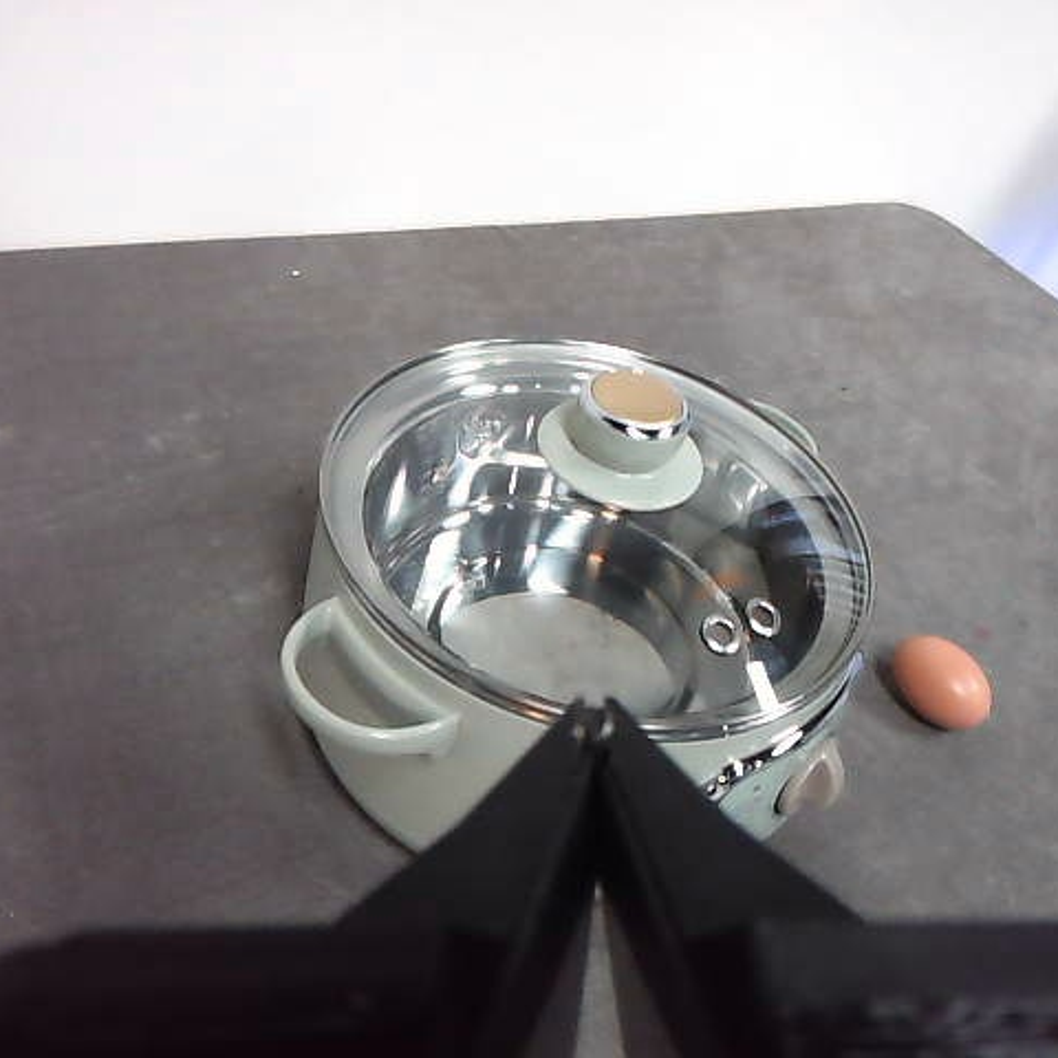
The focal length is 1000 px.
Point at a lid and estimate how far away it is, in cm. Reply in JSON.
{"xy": [585, 578], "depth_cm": 54.7}
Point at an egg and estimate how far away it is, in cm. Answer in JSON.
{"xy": [942, 682], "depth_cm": 55.3}
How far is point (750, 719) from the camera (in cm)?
36.1
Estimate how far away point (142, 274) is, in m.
0.706
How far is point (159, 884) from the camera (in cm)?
40.6
